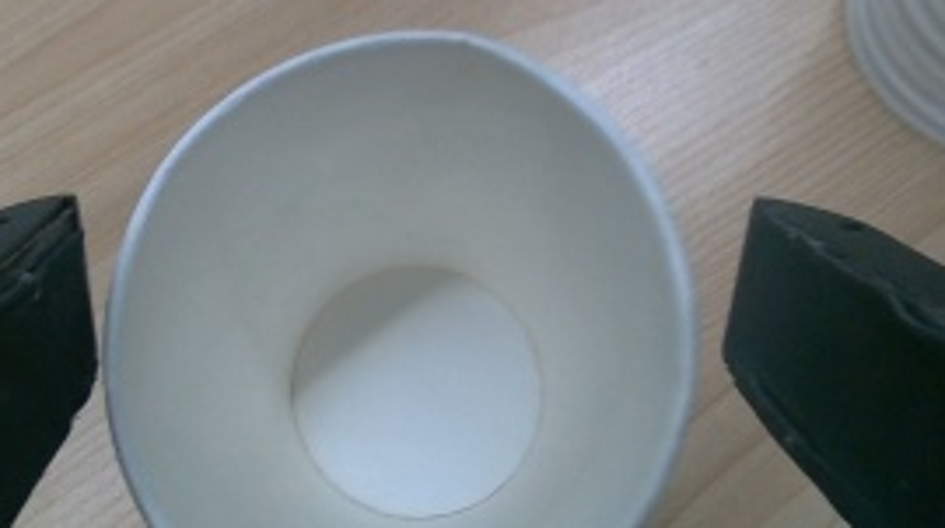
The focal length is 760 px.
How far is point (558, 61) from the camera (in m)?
0.186
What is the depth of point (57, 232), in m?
0.088
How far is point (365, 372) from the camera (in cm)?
16.7
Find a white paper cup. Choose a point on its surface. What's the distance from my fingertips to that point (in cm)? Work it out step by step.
Where the fingertips would meet: at (432, 258), depth ≈ 11.2 cm
White paper cup: at (404, 312), depth ≈ 17.0 cm
Forward = object depth - fingertip depth = 17.0 - 11.2 = 5.8 cm
Right of the fingertips ≈ -0.1 cm
Down from the fingertips ≈ 1.3 cm
Total distance = √(forward² + right² + down²) = √(5.8² + (-0.1)² + 1.3²) = 5.9 cm
